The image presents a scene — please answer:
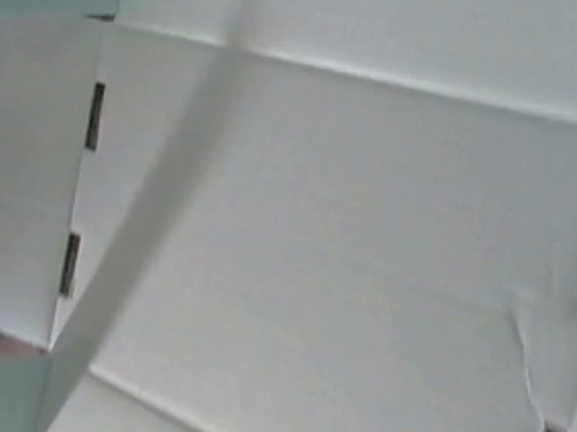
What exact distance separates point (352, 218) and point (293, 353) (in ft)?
0.125

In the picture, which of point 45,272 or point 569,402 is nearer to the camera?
point 569,402

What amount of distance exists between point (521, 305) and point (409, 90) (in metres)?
0.054

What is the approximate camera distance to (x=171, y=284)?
221 mm

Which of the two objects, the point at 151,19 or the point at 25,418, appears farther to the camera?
the point at 25,418

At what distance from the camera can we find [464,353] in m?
0.176

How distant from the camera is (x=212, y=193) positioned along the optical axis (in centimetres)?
21.3

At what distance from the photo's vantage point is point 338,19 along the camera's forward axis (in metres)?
0.191

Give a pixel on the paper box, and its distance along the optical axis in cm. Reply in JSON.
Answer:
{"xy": [358, 159], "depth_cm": 18.9}

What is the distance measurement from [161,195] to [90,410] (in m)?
0.069

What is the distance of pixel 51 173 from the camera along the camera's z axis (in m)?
0.245

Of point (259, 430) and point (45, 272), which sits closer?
point (259, 430)

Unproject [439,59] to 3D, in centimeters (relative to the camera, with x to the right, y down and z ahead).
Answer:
(3.4, -3.5, 17.7)

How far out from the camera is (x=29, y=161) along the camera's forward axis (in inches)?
9.87

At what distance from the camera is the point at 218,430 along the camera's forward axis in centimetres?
21.4

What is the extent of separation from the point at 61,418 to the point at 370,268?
0.380 feet

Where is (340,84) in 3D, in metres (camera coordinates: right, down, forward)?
(0.013, -0.032, 0.191)

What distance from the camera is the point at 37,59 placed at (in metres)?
0.248
